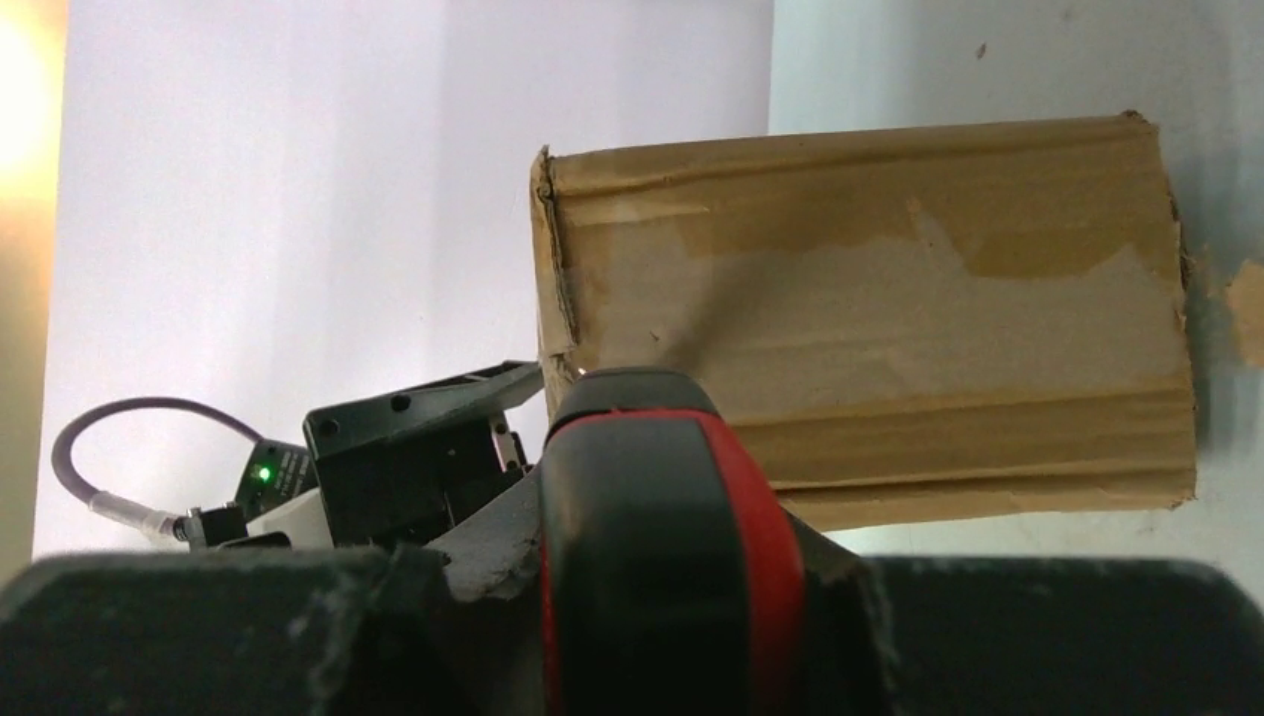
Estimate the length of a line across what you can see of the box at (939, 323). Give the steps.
Actual span ≈ 19.8 cm
Edge pixels: (541, 347), (1181, 309)
Apparent span = sqrt((1181 - 541)^2 + (347 - 309)^2) = 641 px
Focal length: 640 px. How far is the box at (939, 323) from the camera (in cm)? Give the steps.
Distance = focal length * actual span / apparent span = 640 * 19.8 / 641 = 19.8 cm
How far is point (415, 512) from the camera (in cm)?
29.9
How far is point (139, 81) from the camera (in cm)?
84.2
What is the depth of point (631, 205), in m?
0.198
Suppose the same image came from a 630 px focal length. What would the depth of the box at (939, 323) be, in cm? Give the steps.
Distance = focal length * actual span / apparent span = 630 * 19.8 / 641 = 19.5 cm
